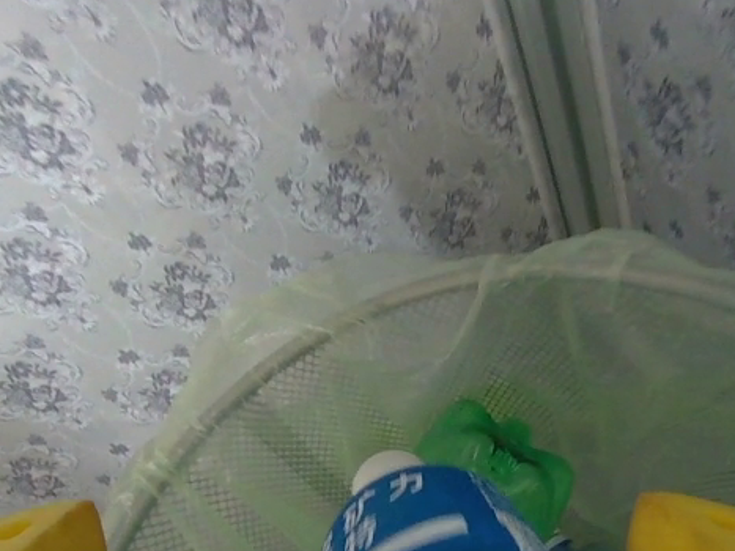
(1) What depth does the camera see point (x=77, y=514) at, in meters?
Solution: 0.085
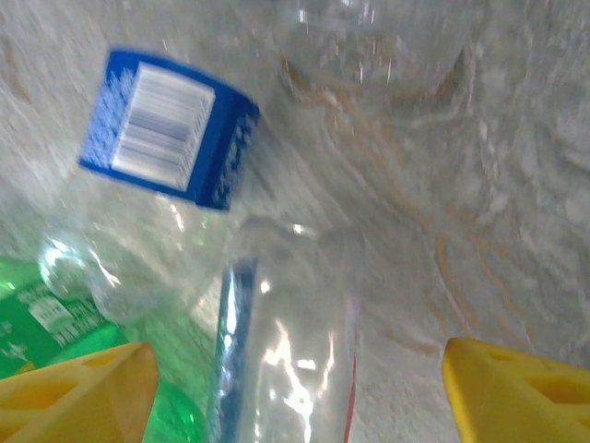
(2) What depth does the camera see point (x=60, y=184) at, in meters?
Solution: 0.174
